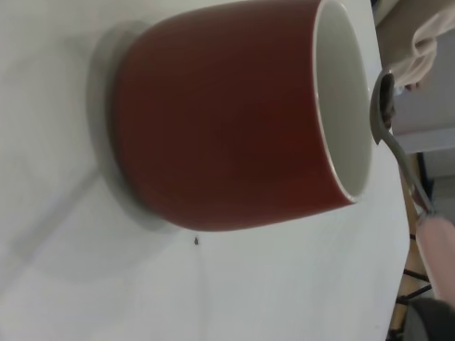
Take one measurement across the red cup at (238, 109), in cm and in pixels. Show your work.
Actual size ≈ 8.5 cm
Edges: (221, 5), (258, 225)
Size in pixels = √((258 - 221)² + (225 - 5)²) = 223 px
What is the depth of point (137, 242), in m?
0.24
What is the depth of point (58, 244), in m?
0.20
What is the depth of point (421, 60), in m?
1.04
